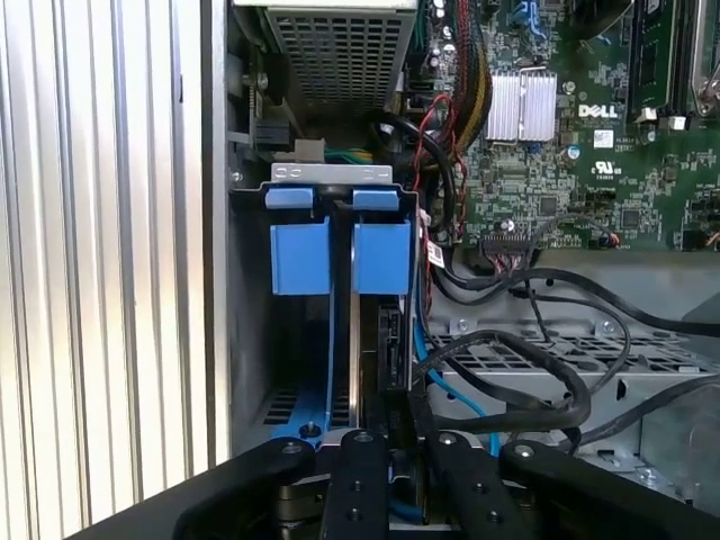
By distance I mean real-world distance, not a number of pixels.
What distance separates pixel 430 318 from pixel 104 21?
1.004ft

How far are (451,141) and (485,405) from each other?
0.452 ft

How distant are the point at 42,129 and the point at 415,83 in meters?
0.258

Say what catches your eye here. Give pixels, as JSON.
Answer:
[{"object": "disk wire", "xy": [390, 339]}]

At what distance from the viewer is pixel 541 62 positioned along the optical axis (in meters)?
0.289

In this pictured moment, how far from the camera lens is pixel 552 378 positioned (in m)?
0.229

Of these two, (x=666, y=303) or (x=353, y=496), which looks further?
(x=666, y=303)

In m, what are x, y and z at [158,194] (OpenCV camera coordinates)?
(-0.143, -0.058, 0.316)

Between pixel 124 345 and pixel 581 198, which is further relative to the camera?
pixel 124 345

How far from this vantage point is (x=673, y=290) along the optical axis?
31.9 cm

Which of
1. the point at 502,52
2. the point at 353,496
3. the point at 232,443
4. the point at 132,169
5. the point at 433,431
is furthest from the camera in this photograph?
the point at 132,169

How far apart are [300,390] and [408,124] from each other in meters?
0.155

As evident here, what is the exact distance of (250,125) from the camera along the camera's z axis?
0.562 feet

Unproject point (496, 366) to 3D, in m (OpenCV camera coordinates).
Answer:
(0.074, 0.049, 0.241)

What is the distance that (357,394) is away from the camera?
172 millimetres

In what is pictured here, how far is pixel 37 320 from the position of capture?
31.5 cm

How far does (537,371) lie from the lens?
0.233m

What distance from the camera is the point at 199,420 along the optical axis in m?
0.325
